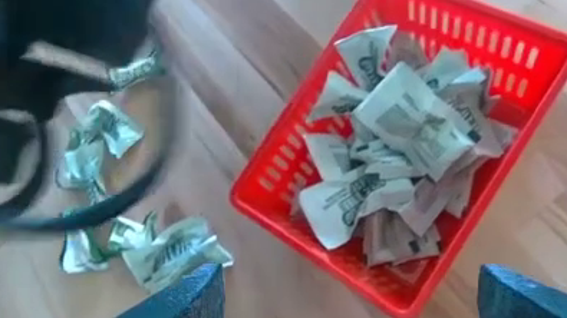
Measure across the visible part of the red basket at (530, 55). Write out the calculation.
Physical size ≈ 11.5 cm
Edge pixels: (315, 65), (499, 188)
Apparent size = √((499 − 315)² + (188 − 65)²) = 221 px
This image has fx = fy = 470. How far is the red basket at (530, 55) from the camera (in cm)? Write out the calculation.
Depth = focal length × physical size / apparent size = 470 × 11.5 / 221 = 24.5 cm
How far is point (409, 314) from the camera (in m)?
0.21
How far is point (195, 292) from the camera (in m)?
0.09
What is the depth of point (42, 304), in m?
0.34
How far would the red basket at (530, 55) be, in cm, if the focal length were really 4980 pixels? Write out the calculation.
Depth = focal length × physical size / apparent size = 4980 × 11.5 / 221 = 259.1 cm
